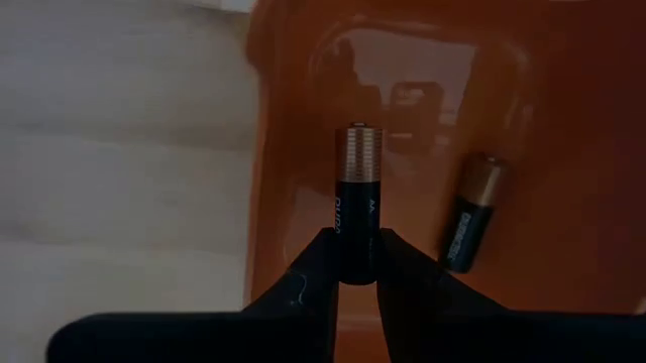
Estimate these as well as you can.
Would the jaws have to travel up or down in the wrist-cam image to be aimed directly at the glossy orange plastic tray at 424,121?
up
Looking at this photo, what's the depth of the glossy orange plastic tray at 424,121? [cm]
approx. 11.9 cm
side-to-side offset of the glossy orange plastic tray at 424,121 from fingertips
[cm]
right 2.5 cm
